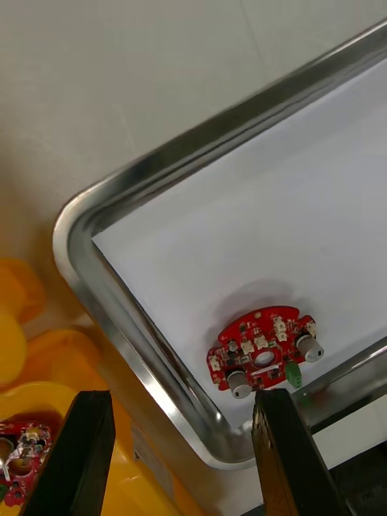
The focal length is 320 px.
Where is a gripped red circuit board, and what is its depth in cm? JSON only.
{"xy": [264, 347], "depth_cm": 24.8}
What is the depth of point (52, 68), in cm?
18.2
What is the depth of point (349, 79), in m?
0.21
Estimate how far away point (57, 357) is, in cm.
20.8
